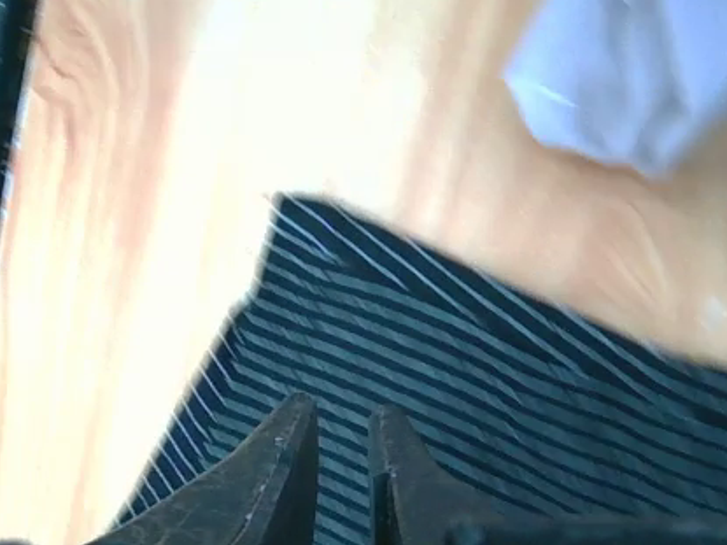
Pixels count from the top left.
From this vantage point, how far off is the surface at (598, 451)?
about 188 millimetres

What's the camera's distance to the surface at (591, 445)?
about 188 millimetres

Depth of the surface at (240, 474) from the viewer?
about 104 millimetres

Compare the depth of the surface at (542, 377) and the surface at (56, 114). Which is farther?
the surface at (56, 114)

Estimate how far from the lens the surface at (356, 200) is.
about 201 millimetres

